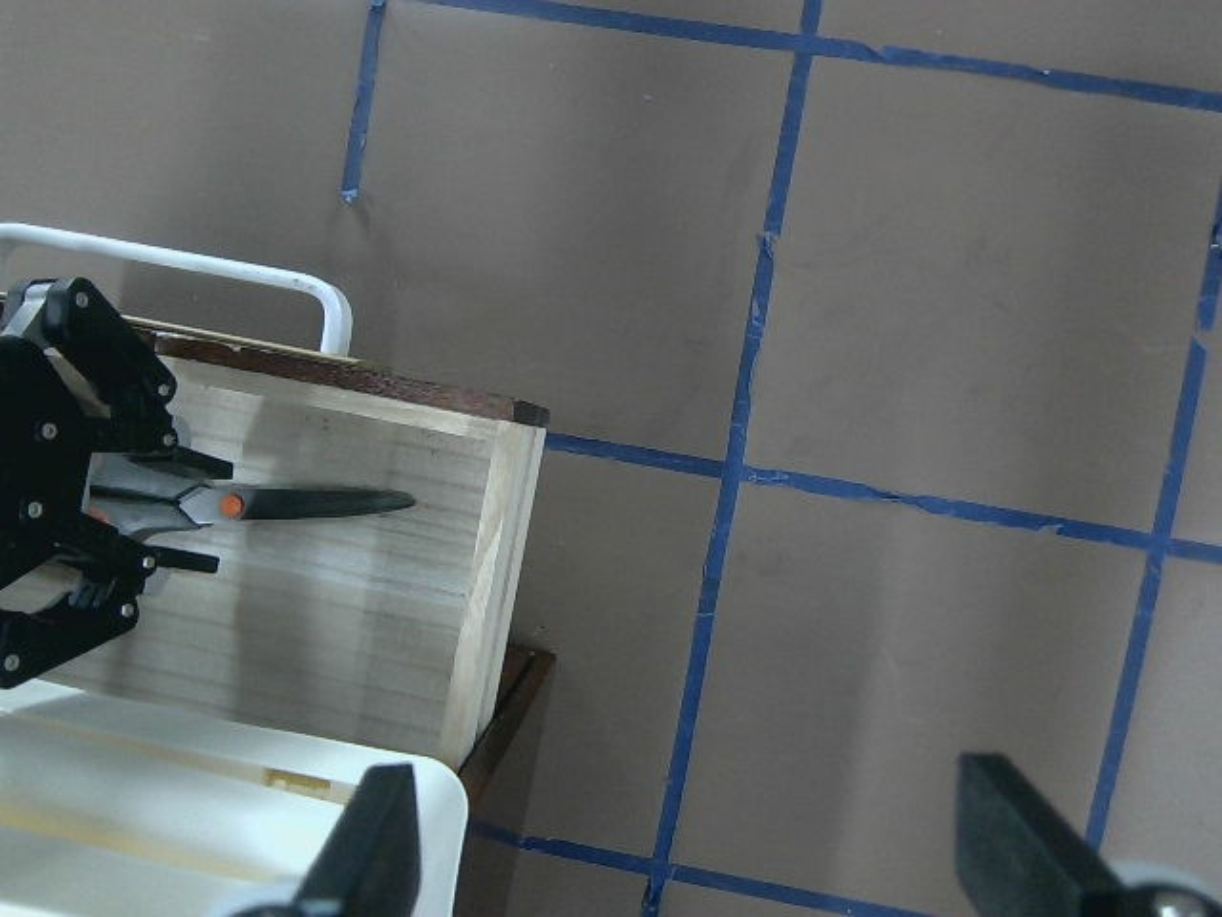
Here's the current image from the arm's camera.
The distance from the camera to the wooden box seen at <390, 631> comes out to 39.3 cm.
